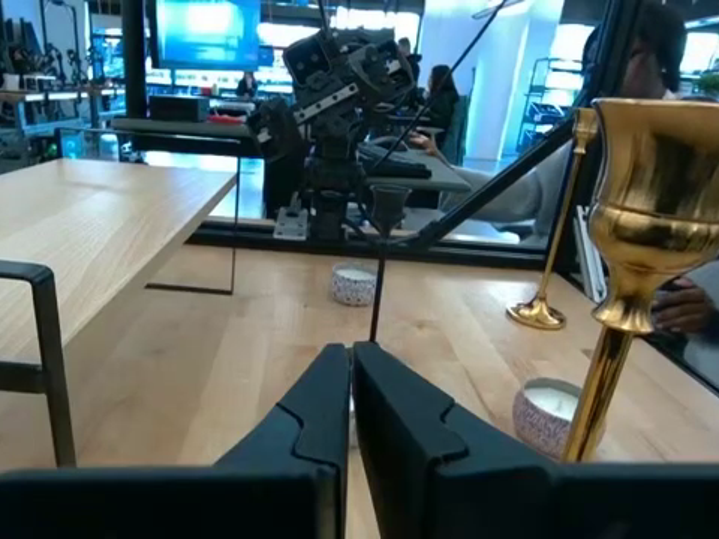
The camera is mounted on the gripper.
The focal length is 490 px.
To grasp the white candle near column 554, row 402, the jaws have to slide right.
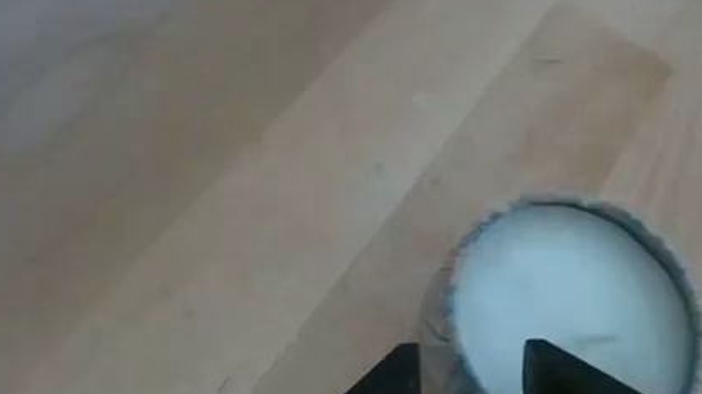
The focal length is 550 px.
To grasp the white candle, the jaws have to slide right.
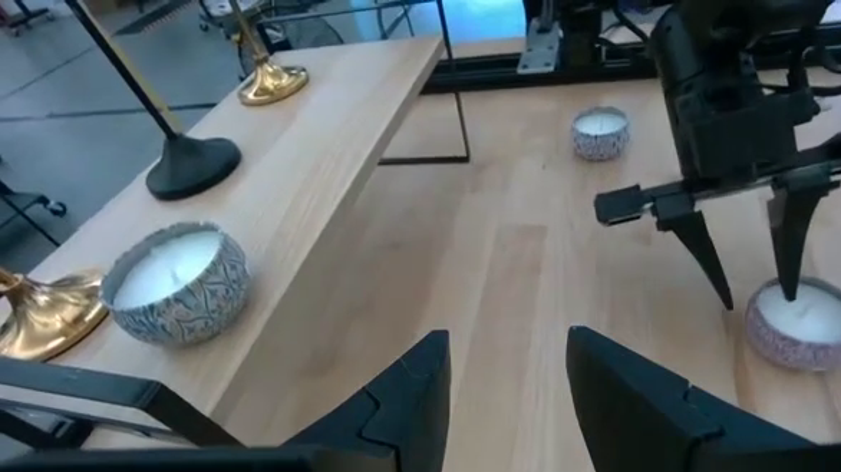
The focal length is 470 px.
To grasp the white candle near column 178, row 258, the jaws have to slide left.
